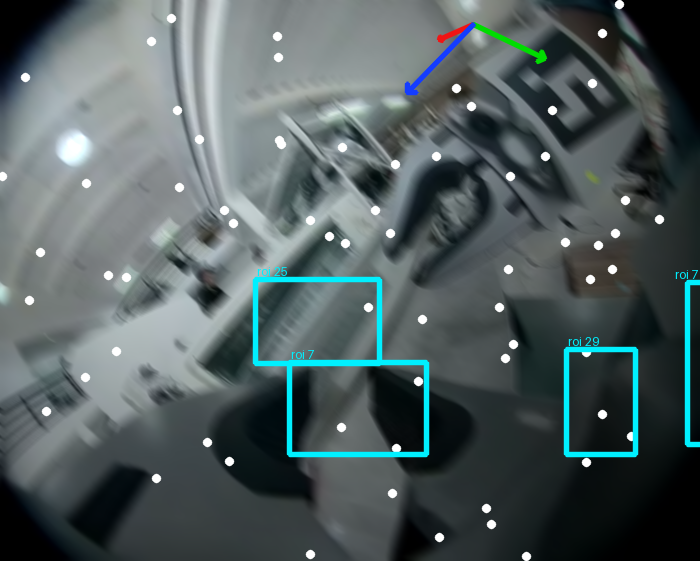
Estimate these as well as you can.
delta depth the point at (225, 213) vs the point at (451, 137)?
291.0 centimeters
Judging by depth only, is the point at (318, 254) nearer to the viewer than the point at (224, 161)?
yes
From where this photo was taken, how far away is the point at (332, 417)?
8.4 centimeters
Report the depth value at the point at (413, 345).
27.8 centimeters
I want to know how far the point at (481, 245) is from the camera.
10.4 centimeters
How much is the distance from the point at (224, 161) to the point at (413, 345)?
244.4 centimeters
